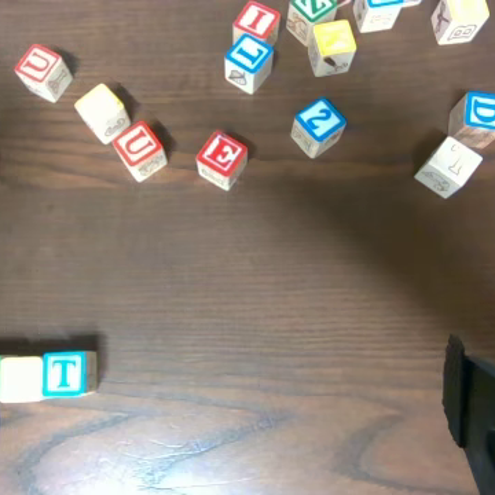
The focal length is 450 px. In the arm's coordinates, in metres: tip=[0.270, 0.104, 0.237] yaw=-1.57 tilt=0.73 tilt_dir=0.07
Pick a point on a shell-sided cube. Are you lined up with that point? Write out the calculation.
Shell-sided cube: pixel (450, 167)
Where the gripper would land if lowered straight down: (232, 389)
Gap right in the picture ~ 0.165 m
Gap up in the picture ~ 0.162 m
Picture right, in the arm's axes = (cos(yaw), sin(yaw)) = (cos(-1.57), sin(-1.57)) = (0.001, -1.000)
Picture up, in the arm's axes = (-sin(yaw), cos(yaw)) = (1.000, 0.001)
Move = gap right * picture right + gap up * picture up = 0.165 * (0.001, -1.000) + 0.162 * (1.000, 0.001) = (0.162, -0.165) m
Target = tip + move = (0.270, 0.104) + (0.162, -0.165) = (0.432, -0.061) m
Length of the move = sqrt(0.162**2 + (-0.165)**2) = 0.231 m
Lined up (within 0.02 m)? 0.231 >= 0.02, so no
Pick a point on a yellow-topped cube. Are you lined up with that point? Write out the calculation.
Yellow-topped cube: pixel (330, 50)
Where the gripper would land if lowered straight down: (232, 389)
Gap right in the picture ~ 0.081 m
Gap up in the picture ~ 0.265 m
Picture right, in the arm's axes = (cos(yaw), sin(yaw)) = (cos(-1.57), sin(-1.57)) = (0.001, -1.000)
Picture up, in the arm's axes = (-sin(yaw), cos(yaw)) = (1.000, 0.001)
Move = gap right * picture right + gap up * picture up = 0.081 * (0.001, -1.000) + 0.265 * (1.000, 0.001) = (0.265, -0.081) m
Target = tip + move = (0.270, 0.104) + (0.265, -0.081) = (0.535, 0.023) m
Length of the move = sqrt(0.265**2 + (-0.081)**2) = 0.277 m
Lined up (within 0.02 m)? 0.277 >= 0.02, so no
